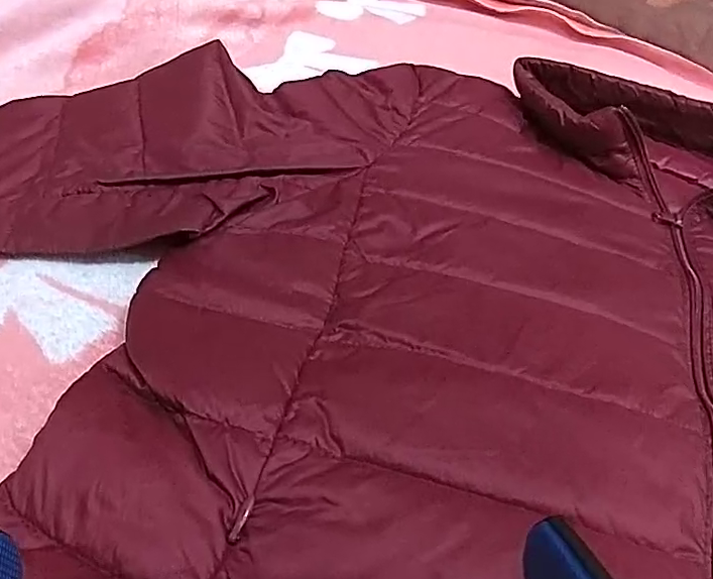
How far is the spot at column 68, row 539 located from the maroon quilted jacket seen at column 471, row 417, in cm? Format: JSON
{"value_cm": 14.4}
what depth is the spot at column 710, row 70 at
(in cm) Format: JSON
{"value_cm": 57.8}
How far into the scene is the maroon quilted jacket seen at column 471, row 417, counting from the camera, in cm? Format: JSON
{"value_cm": 22.1}
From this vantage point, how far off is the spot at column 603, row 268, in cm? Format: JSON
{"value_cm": 30.8}
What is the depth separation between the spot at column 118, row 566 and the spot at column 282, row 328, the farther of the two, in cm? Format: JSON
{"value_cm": 8.9}
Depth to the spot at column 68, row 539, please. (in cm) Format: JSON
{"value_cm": 16.4}
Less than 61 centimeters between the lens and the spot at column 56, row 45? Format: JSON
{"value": true}
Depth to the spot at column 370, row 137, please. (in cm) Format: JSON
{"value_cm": 38.1}
